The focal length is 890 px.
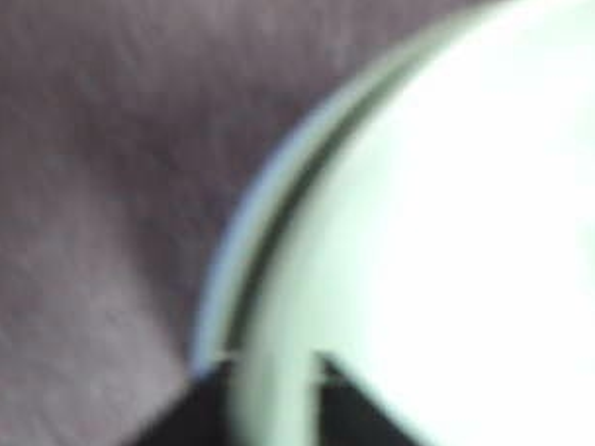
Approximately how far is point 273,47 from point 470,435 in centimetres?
10.0

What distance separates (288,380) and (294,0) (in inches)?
3.92

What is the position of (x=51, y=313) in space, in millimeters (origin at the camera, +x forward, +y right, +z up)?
(203, -56, -21)

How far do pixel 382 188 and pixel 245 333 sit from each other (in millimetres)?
49

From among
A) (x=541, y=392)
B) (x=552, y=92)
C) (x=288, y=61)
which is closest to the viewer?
(x=552, y=92)

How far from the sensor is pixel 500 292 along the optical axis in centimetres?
19.3

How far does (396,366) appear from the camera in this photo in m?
0.185

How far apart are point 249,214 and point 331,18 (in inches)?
2.06

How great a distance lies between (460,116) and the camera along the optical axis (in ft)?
0.558

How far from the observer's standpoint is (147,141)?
20.8 centimetres

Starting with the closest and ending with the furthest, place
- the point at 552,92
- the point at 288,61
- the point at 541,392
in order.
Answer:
the point at 552,92, the point at 541,392, the point at 288,61

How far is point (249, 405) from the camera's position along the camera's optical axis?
12.8cm

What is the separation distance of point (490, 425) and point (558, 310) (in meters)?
0.029

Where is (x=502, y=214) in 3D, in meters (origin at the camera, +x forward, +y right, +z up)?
(0.190, 0.043, 0.002)

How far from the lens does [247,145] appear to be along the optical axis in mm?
212

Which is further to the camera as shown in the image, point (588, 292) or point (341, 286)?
point (588, 292)

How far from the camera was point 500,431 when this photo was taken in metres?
0.191

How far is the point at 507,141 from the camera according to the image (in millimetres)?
181

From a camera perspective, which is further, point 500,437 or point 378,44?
point 378,44

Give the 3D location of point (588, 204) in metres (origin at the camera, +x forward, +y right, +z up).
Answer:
(0.192, 0.062, 0.004)

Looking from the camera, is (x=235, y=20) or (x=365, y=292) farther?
(x=235, y=20)

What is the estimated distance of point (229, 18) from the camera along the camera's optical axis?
212 millimetres
